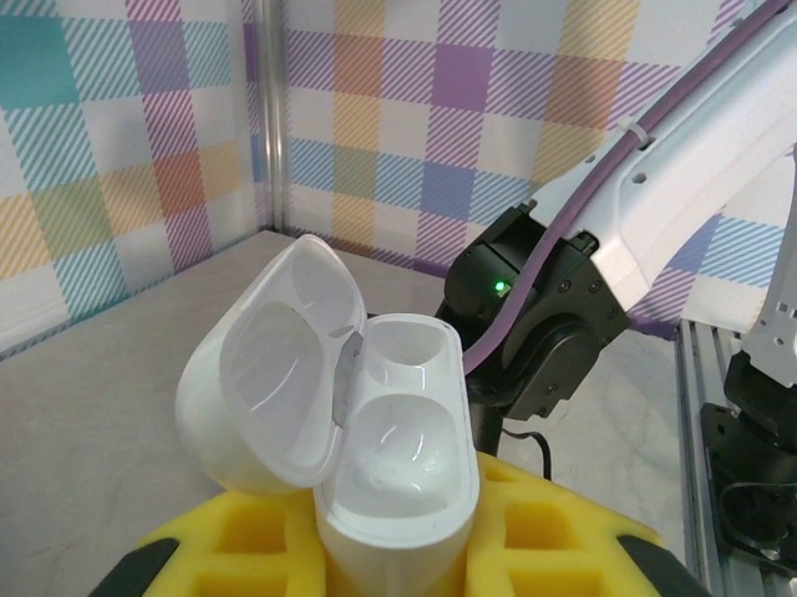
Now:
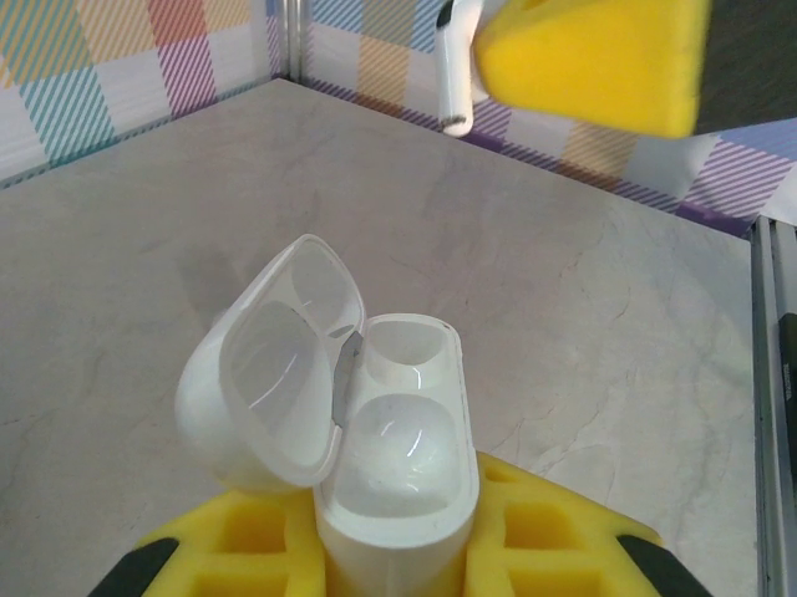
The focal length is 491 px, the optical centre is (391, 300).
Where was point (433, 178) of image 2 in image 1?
[400, 308]
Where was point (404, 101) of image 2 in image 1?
[373, 241]
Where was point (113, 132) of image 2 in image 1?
[125, 288]
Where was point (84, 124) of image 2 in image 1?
[101, 284]
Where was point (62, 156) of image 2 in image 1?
[82, 312]
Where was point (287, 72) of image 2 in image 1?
[271, 224]
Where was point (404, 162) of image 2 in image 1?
[374, 296]
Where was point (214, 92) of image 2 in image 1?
[210, 246]
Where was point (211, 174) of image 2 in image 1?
[209, 319]
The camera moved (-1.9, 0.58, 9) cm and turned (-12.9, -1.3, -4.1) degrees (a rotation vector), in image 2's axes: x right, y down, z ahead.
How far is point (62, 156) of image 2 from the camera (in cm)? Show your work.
Match in image 1: (82, 312)
Lens distortion: small
Without the rotation = (82, 312) rotated by (12.9, 1.3, 4.1) degrees = (94, 179)
Parallax in x = 94 − 62 = 32 px
Pixels from centre = 94 − 391 = -297 px
Depth = (focal length × move right − pixels from centre × move ahead) ÷ parallax = (491 × (-1.9) − (-297) × 9) ÷ 32 = (-932.9 − (-2673)) ÷ 32 = 1740.1 ÷ 32 = 54.4 cm
